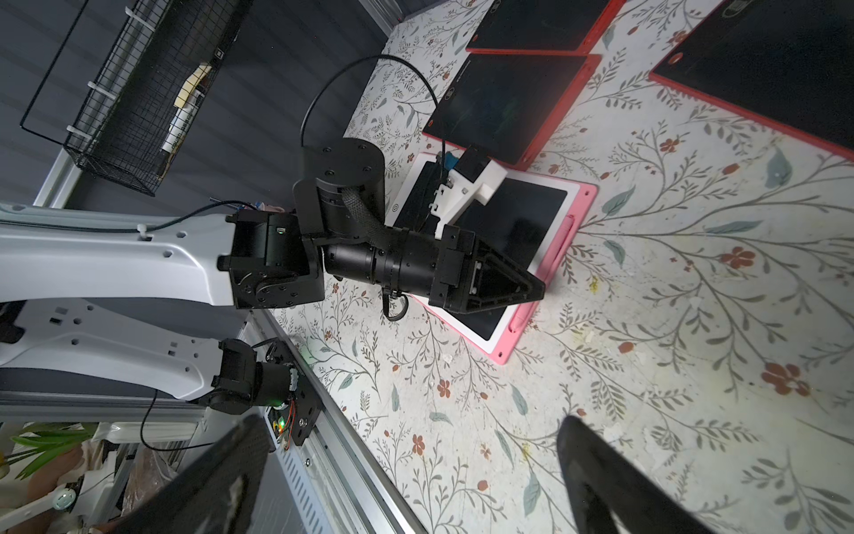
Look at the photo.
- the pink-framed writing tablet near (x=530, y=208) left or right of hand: Right.
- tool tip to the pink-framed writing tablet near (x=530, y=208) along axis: 26 cm.
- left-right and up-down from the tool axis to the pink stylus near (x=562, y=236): 15 cm to the right / 2 cm down.
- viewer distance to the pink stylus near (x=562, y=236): 30 cm.
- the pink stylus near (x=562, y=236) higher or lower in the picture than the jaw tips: Higher.
